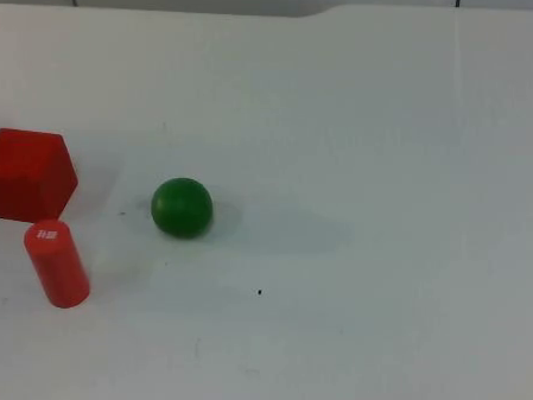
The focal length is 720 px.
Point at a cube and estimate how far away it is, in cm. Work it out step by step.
Location: (24, 175)
Opposite edges: (19, 219), (29, 131)
Size in the image = √((29 - 19)² + (219 - 131)²) = 89 px
Real size ≈ 6.6 cm
Distance = focal length · real size / size in the image = 720 · 6.6 / 89 = 53.4 cm
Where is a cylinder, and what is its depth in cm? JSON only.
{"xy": [50, 247], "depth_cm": 44.9}
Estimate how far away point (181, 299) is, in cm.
49.5
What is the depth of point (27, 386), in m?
0.45
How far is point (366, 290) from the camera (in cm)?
49.6
